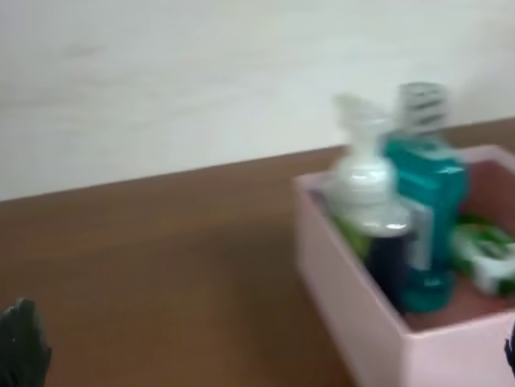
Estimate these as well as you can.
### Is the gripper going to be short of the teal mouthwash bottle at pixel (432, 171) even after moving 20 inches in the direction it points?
No.

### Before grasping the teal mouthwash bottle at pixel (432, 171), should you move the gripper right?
Yes.

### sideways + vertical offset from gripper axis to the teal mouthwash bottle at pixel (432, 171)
Right 4.1 inches, then down 3.4 inches.

